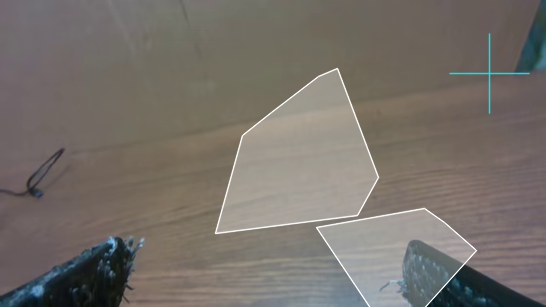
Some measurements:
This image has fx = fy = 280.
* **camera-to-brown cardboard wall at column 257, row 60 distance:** 0.591 meters
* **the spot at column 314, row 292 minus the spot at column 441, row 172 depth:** -0.103 meters
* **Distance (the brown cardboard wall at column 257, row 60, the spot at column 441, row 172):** 0.407 meters
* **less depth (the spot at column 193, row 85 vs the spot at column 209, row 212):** the spot at column 209, row 212
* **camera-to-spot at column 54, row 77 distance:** 0.620 meters
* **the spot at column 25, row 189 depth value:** 0.647 meters
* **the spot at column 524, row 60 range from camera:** 0.582 meters
